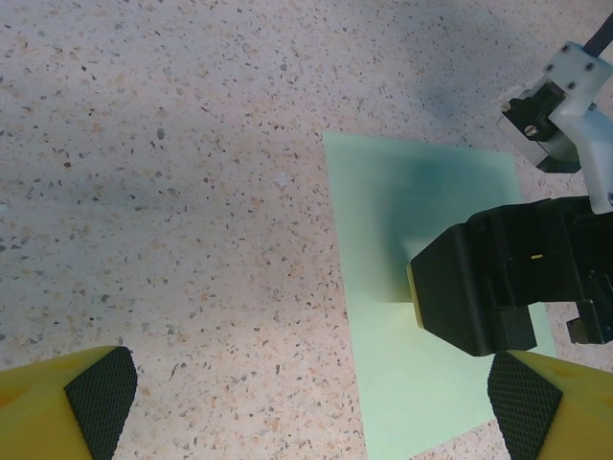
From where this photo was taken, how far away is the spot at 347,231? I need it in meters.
0.22m

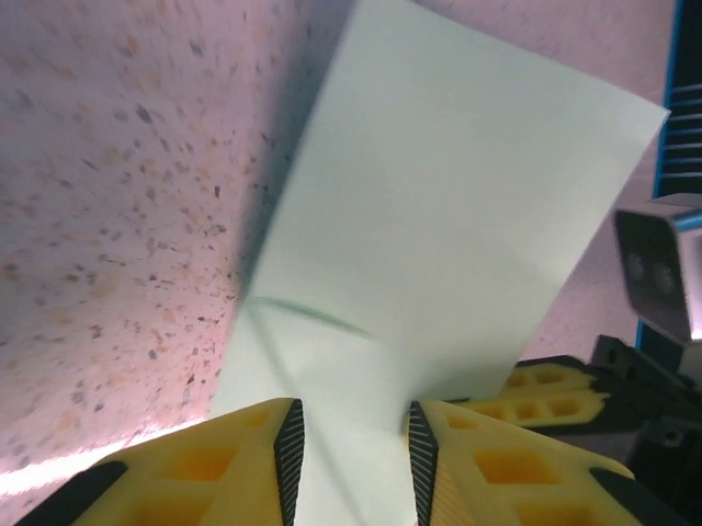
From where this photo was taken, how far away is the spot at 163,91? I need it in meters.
0.12m

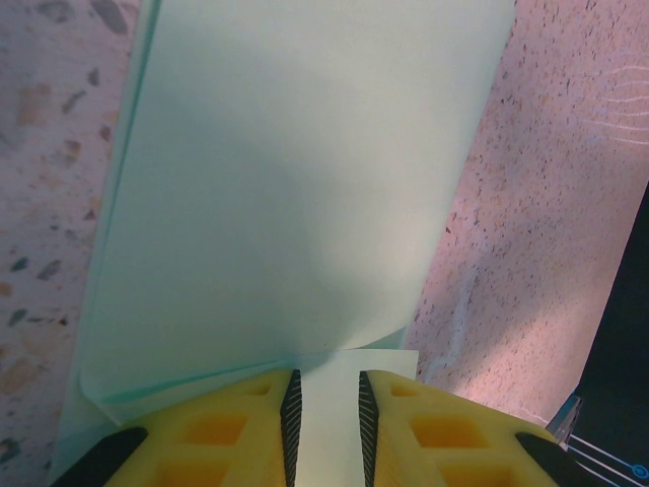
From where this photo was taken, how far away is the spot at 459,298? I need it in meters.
0.15m

